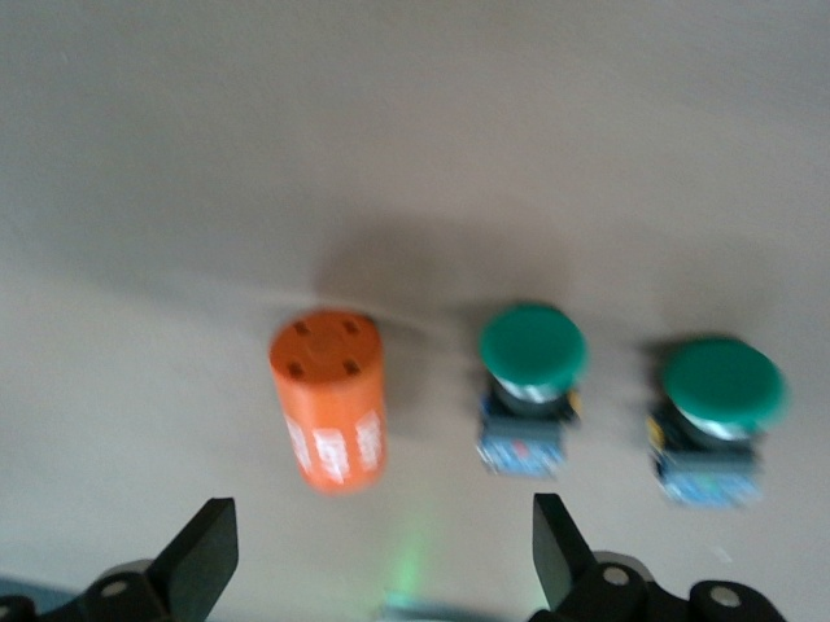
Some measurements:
**To pass between the orange cylinder at pixel (x=327, y=355) and the green button at pixel (x=719, y=381) without going around either, which side of the green button at pixel (x=719, y=381) should the fingers skim past, right or left?**
Left

**If you traced a finger across the picture starting from its left side, would it hit the orange cylinder at pixel (x=327, y=355) after the green button at pixel (x=719, y=381)?**
No

